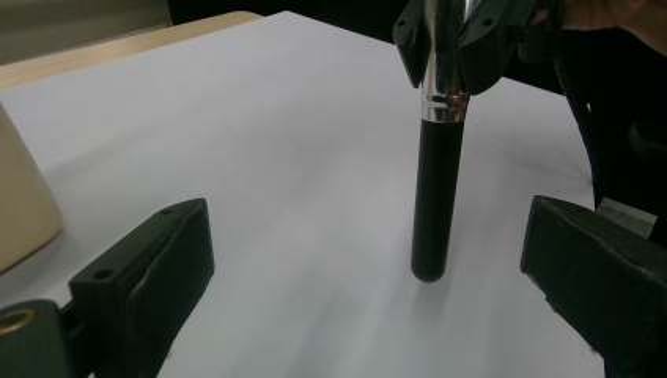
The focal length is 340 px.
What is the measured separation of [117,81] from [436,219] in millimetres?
354

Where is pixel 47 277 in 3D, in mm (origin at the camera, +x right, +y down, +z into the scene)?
(-153, 48, 181)

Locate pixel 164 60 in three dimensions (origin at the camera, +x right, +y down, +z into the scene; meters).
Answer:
(-0.197, -0.149, 0.393)

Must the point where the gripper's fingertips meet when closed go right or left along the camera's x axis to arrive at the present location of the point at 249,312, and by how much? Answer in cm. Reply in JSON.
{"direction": "left", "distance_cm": 5.5}

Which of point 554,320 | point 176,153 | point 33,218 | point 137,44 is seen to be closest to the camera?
point 33,218

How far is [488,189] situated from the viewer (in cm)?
29.0

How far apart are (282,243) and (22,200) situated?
135 mm

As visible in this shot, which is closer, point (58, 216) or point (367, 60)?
point (58, 216)

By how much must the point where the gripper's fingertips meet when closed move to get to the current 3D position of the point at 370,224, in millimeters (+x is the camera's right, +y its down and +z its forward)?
(16, 18, 129)

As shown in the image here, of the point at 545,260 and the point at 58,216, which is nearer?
the point at 545,260

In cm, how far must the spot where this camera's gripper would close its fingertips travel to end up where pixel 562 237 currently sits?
5.6

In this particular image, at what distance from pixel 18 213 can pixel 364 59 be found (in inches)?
16.23

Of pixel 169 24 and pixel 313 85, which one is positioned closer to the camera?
pixel 313 85

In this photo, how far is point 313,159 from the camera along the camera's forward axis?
29.0 centimetres

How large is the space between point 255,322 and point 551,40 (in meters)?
0.221

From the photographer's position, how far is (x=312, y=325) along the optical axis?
18.1cm

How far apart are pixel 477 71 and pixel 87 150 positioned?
0.280m

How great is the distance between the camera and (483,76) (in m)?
0.116

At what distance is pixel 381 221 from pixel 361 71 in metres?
0.263

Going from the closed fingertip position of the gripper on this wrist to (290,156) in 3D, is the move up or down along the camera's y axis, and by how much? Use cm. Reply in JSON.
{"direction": "up", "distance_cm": 3.5}

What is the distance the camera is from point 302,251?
0.712 ft

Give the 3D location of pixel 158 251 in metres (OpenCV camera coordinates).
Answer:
(-0.035, 0.012, 0.068)

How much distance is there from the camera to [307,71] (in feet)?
1.384

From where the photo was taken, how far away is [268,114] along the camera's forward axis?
335 millimetres

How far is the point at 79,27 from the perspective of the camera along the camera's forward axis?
132.1 centimetres

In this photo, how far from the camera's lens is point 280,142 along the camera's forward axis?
11.88 inches

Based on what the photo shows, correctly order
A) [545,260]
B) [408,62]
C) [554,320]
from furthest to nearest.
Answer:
[554,320]
[408,62]
[545,260]
